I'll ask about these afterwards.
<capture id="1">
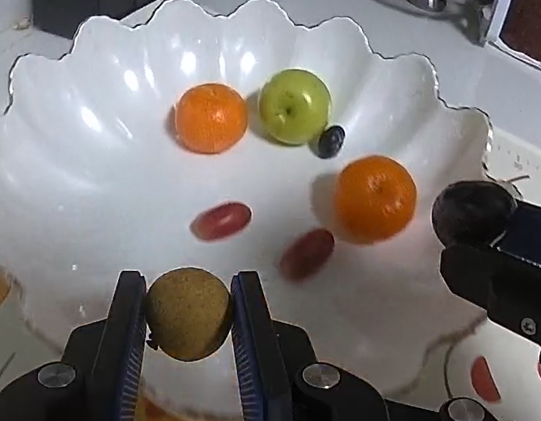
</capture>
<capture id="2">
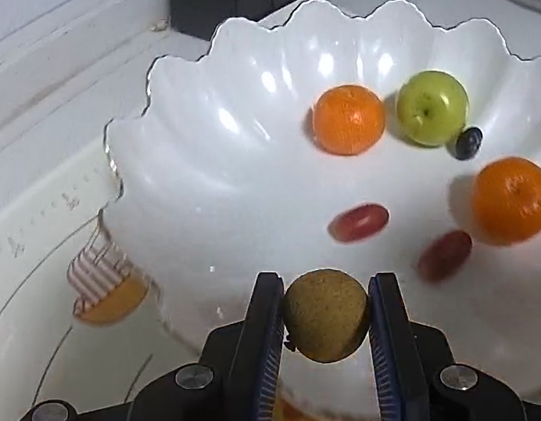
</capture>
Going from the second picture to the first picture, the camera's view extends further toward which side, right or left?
Right.
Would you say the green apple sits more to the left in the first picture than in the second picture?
Yes.
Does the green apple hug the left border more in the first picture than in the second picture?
Yes.
